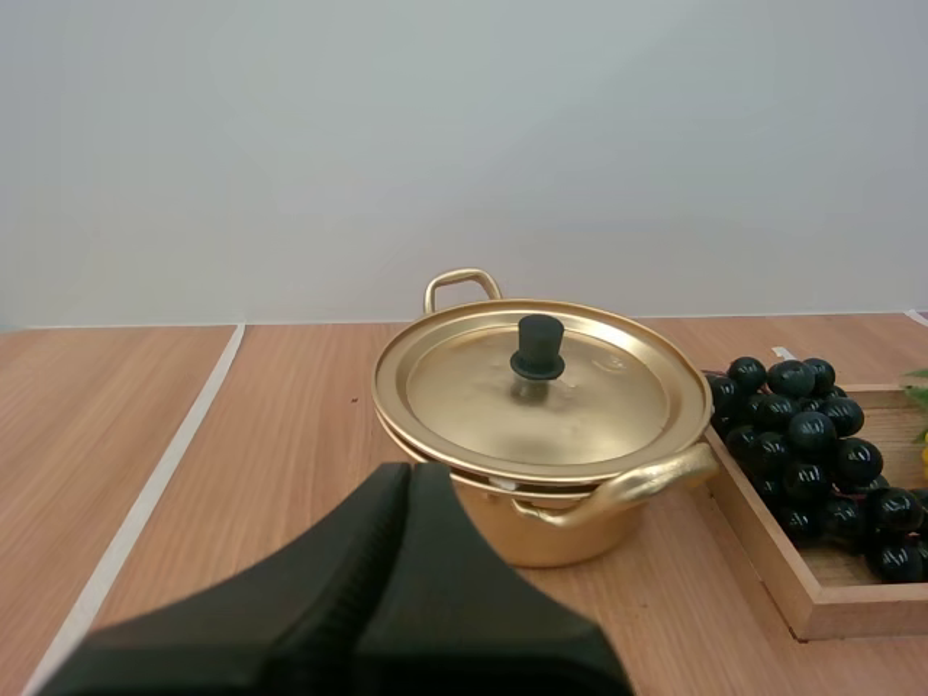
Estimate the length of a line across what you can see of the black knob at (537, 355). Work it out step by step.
True size ≈ 3.2 cm
Opposite edges: (537, 315), (537, 379)
Size in pixels = 379 − 315 = 64 px
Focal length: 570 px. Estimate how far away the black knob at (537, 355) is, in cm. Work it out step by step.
Distance = focal length × true size / size in pixels = 570 × 3.2 / 64 = 28.5 cm
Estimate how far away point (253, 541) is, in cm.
28.6
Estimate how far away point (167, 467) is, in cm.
33.2
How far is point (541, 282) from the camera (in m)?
0.49
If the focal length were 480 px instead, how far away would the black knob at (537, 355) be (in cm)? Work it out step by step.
Distance = focal length × true size / size in pixels = 480 × 3.2 / 64 = 24.0 cm
